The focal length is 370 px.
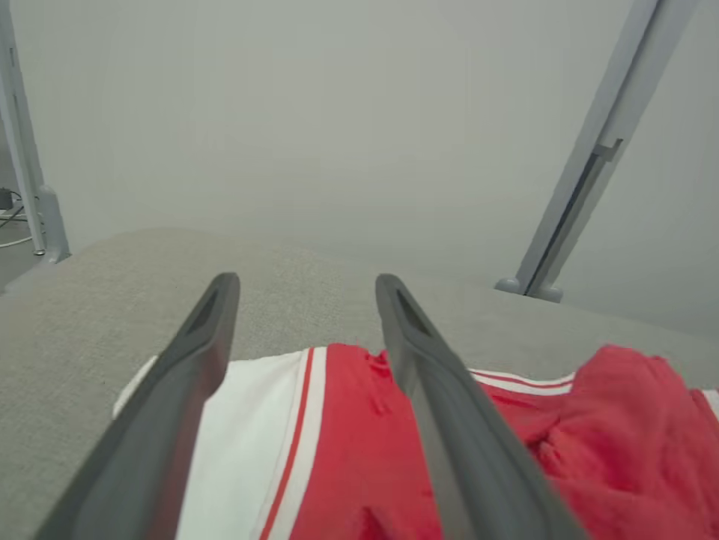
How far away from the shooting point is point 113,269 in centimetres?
33.0

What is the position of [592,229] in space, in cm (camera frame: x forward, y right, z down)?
(66.1, 39.5, -7.1)

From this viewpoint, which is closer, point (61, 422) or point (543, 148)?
point (61, 422)

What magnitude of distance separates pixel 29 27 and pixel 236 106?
42.3 centimetres

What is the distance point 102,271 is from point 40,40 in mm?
606

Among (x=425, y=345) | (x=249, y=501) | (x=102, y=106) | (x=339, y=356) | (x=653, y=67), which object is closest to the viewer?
(x=425, y=345)

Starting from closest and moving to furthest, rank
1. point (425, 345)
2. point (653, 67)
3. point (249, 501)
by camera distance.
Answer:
point (425, 345)
point (249, 501)
point (653, 67)

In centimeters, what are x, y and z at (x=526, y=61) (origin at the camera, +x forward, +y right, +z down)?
(54.5, 24.4, -30.6)

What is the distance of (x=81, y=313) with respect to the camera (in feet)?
0.873

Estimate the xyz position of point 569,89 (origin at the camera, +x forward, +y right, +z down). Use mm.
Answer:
(558, 310, -267)

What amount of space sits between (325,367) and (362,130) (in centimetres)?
47.2

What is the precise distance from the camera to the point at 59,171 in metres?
0.710

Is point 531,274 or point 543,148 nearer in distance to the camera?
point 543,148

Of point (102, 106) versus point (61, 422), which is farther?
point (102, 106)

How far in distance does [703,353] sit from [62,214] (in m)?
1.120

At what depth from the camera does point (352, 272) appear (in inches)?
15.77

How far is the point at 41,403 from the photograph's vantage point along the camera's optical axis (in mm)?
193

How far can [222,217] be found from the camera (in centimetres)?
71.6

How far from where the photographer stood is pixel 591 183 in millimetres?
626

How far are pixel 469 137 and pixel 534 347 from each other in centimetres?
38.9

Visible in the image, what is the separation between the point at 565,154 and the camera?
0.601m

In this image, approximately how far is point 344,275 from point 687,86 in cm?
57.8

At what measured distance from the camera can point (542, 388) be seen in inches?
11.04
